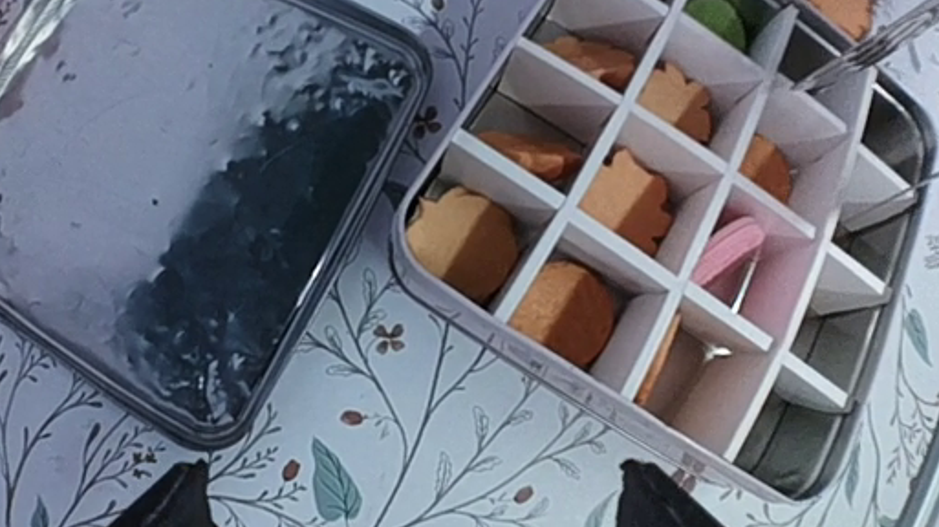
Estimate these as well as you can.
**How far is the pink cookie near (x=734, y=246) beyond where the jaws currently end, along the gripper axis? I need it in mm.**
roughly 109 millimeters

**Estimate depth: the lid near (x=152, y=187). I need it in mm.**
roughly 235 millimeters

**The pink cookie near (x=734, y=246): left or right of the hand?**
right

**What lateral offset separates the lid near (x=152, y=187) from the gripper's fingertips? I need it in mm.**
105 millimeters to the left

